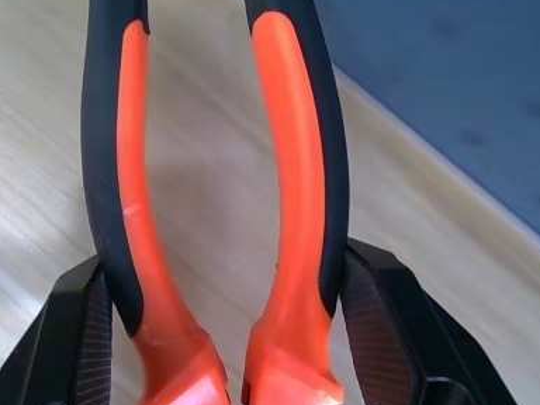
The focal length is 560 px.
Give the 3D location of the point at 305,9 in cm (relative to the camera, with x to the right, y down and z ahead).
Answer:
(0.7, -4.1, 12.2)

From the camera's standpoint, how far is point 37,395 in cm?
7.8

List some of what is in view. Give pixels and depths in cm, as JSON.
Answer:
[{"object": "pliers", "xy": [293, 176], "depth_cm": 11.9}]

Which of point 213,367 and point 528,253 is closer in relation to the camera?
point 213,367

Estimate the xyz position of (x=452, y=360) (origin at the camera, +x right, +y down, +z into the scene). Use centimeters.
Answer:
(2.9, 2.5, 9.0)

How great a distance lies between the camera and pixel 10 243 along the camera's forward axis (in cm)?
14.9

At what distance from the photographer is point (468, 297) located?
18.3cm

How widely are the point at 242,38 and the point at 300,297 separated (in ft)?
0.309

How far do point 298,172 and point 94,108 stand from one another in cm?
4.4

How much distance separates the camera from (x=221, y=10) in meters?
0.175

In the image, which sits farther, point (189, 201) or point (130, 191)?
point (189, 201)

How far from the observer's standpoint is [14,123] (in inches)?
6.03

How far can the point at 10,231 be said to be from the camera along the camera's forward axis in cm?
14.9

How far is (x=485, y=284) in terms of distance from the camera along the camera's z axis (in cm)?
18.5

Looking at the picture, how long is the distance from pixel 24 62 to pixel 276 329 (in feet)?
0.354

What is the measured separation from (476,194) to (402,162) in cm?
2.6

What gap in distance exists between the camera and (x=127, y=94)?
11.3cm
